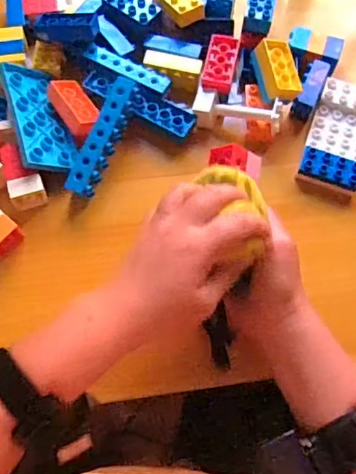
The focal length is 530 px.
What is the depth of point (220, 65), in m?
0.567
